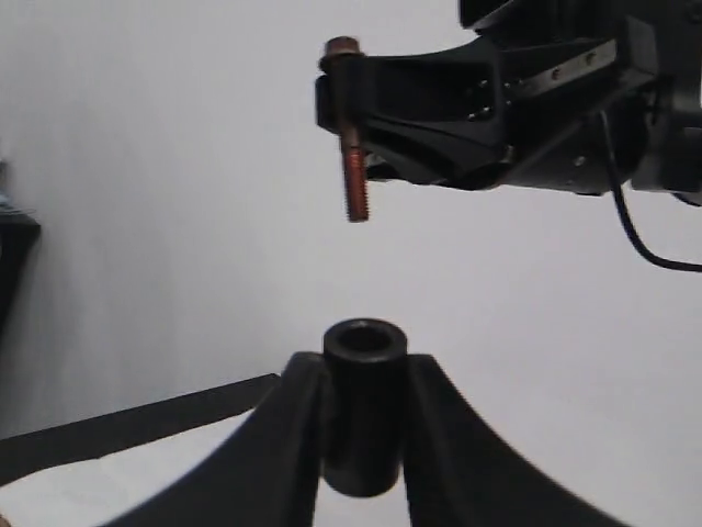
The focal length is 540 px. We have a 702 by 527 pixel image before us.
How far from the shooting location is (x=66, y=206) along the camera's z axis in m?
1.212

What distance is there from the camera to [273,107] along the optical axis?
910 millimetres

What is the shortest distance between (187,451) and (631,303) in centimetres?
55.0

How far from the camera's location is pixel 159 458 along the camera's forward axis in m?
0.603

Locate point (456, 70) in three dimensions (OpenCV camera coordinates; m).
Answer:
(0.045, -0.072, 0.231)

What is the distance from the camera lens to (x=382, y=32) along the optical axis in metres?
0.785

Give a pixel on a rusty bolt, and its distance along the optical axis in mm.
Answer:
[353, 165], 201 mm

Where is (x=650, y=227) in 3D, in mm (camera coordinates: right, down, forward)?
(341, -14, 624)

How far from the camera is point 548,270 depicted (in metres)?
0.697

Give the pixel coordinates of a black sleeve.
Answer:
(364, 440)

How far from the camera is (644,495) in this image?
0.654 metres

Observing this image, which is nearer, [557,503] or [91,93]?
[557,503]

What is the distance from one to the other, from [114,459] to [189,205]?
538mm

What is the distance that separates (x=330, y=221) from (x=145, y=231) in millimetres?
439

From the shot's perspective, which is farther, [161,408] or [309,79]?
[309,79]

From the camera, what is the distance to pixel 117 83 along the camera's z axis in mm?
1118

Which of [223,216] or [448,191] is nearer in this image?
[448,191]

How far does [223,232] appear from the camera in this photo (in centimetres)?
98.0

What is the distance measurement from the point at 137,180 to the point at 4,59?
578mm
